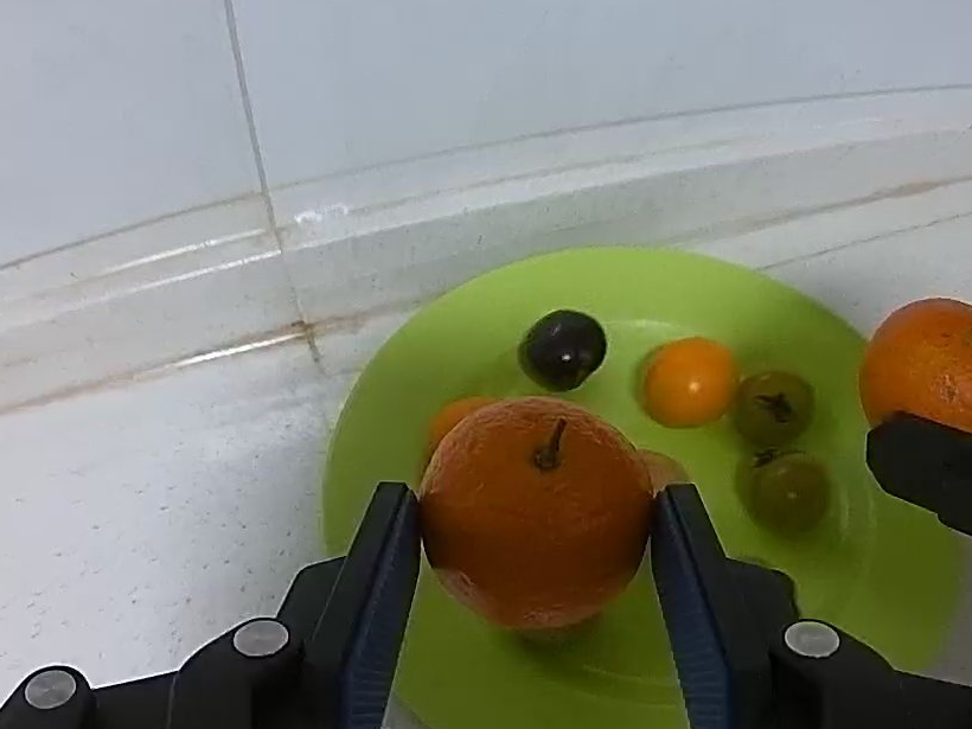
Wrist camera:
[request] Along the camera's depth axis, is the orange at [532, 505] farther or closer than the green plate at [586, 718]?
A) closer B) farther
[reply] A
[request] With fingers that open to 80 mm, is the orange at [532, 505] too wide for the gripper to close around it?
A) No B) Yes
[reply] A
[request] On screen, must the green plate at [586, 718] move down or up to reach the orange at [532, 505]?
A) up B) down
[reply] A
